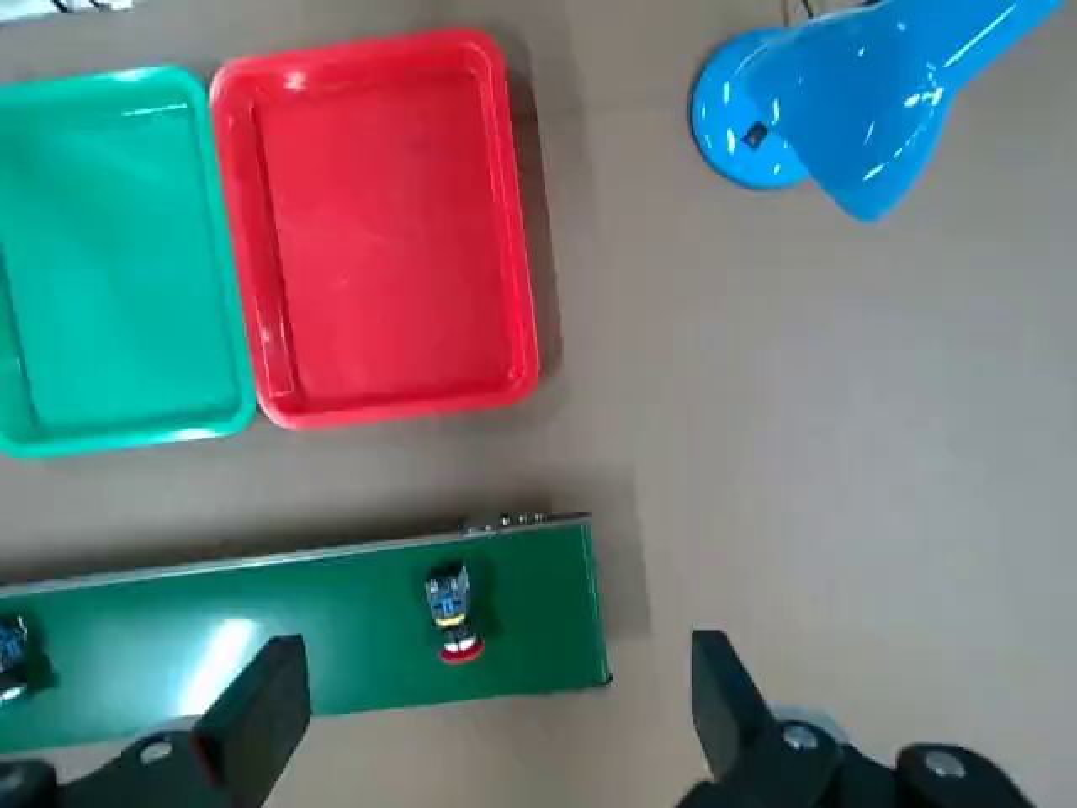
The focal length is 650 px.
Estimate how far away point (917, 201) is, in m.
0.599
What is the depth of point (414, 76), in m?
0.587
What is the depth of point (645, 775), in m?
0.664
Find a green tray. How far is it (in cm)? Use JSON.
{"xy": [122, 324], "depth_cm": 62.3}
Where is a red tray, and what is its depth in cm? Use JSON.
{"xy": [367, 159], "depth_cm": 60.1}
